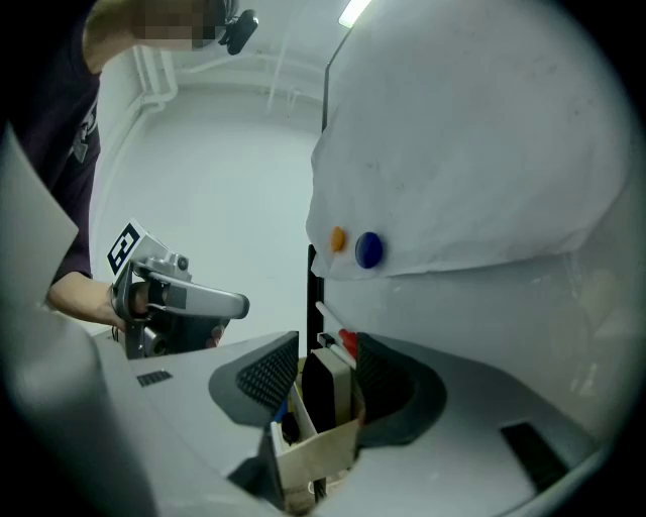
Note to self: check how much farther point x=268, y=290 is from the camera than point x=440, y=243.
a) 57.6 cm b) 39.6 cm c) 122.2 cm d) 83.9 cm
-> c)
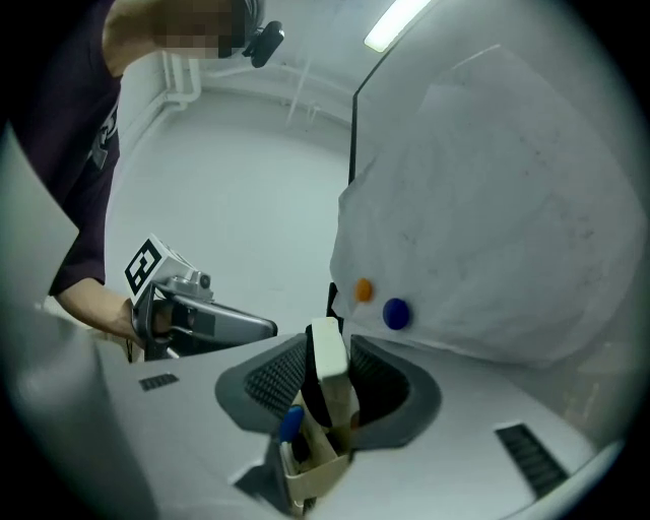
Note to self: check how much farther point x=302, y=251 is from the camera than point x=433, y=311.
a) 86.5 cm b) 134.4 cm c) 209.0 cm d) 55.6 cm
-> b)
